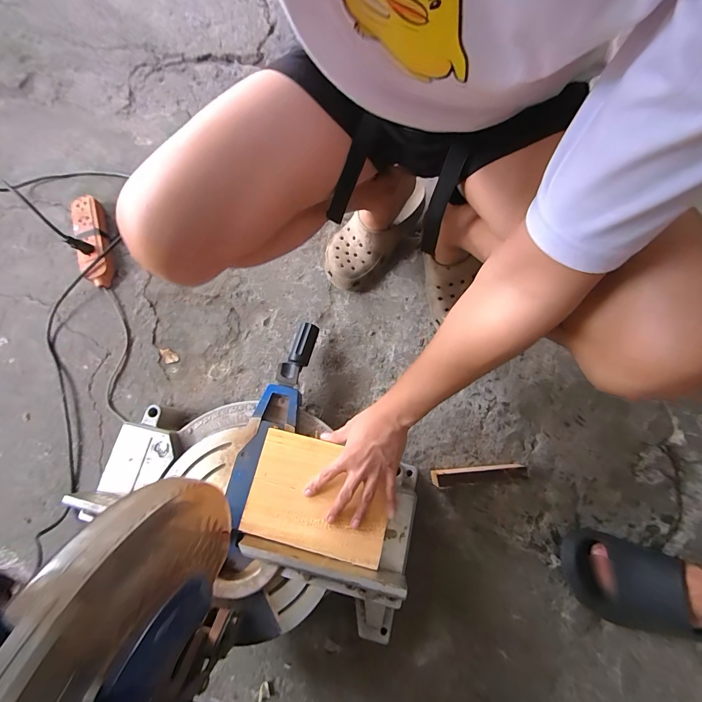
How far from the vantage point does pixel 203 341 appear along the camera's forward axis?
2.237 ft

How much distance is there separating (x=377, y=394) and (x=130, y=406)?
0.463 metres

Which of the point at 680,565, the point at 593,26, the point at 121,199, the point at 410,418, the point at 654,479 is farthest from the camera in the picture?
the point at 654,479

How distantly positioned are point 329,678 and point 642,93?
0.734 m

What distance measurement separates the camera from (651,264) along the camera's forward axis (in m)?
0.257

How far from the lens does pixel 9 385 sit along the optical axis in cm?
65.2

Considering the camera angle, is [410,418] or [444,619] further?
[444,619]

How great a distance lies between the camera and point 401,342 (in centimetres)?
65.8

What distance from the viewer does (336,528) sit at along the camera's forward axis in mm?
482

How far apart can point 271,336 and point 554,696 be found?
0.723 metres

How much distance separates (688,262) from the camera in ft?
0.793

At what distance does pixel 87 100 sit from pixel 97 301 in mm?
523

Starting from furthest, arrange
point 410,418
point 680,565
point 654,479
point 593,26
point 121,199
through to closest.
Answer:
point 654,479 > point 680,565 > point 410,418 > point 121,199 > point 593,26

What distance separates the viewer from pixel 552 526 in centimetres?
57.3

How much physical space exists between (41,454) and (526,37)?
87.1 cm

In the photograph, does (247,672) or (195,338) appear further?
(195,338)

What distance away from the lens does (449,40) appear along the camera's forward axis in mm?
213

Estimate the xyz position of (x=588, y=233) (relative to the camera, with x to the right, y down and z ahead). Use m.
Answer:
(0.148, -0.073, 0.217)

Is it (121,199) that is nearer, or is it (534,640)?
(121,199)

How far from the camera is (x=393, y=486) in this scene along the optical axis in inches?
18.63

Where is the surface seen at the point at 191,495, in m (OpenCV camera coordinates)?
(-0.134, 0.122, 0.291)

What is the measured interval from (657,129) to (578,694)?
2.375 ft

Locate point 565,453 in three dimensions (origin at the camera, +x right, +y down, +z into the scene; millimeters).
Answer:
(366, 174, 593)
